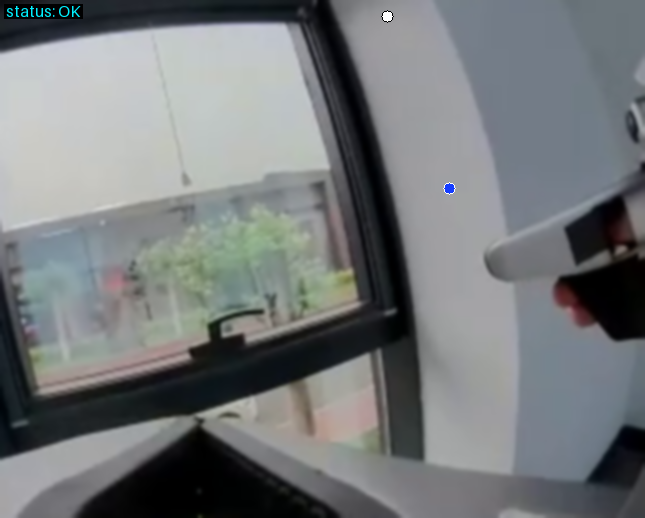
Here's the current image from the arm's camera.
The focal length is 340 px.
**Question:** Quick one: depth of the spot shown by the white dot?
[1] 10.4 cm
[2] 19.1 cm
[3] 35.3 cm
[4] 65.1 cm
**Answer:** [4] 65.1 cm

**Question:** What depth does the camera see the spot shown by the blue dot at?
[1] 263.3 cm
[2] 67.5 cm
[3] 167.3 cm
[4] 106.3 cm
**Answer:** [2] 67.5 cm

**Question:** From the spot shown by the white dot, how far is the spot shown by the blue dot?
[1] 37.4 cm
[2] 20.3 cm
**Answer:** [1] 37.4 cm

